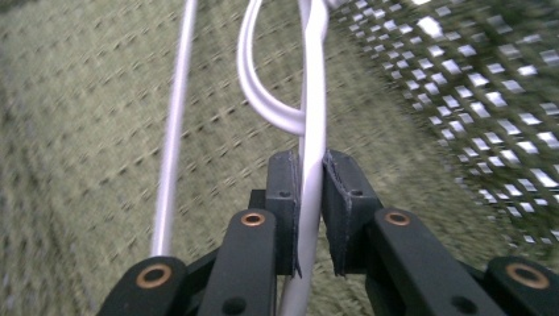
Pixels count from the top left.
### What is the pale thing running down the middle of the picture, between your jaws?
It looks like a whitish cord or cable.

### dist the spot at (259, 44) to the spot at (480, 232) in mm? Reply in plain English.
It's about 208 mm.

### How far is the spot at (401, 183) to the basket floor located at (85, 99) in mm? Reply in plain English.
Roughly 238 mm.

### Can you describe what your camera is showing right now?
My black gripper's jaws are closed around a pale, whitish cord or cable that also forms a loop. Behind it is an olive-green surface with a woven or perforated texture, and bright light shows through a patch of holes at the upper right.

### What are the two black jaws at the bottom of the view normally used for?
Gripping and holding things

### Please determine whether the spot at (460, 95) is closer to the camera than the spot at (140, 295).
no

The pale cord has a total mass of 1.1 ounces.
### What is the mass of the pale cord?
The pale cord has a mass of 1.1 ounces.

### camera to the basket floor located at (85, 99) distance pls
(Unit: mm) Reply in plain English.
Approximately 212 mm.

